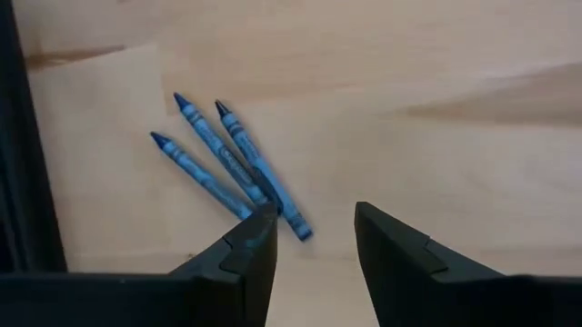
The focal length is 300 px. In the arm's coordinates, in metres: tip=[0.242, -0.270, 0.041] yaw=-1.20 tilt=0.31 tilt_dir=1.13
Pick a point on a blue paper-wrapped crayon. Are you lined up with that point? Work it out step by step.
Blue paper-wrapped crayon: pixel (223, 153)
Going straight down, the gripper lands at: (335, 185)
Gap right in the image ≈ -0.067 m
Gap up in the image ≈ 0.018 m
Image right, in the arm's axes = (cos(yaw), sin(yaw)) = (cos(-1.20), sin(-1.20)) = (0.362, -0.932)
Image up, in the arm's axes = (-sin(yaw), cos(yaw)) = (0.932, 0.362)
Move = gap right * image right + gap up * image up = -0.067 * (0.362, -0.932) + 0.018 * (0.932, 0.362) = (-0.007, 0.069) m
Goal = tip + move = (0.242, -0.270) + (-0.007, 0.069) = (0.235, -0.201) m
Length of the move = sqrt((-0.007)^2 + 0.069^2) = 0.069 m
Lined up (within 0.02 m)? 0.069 >= 0.02, so no
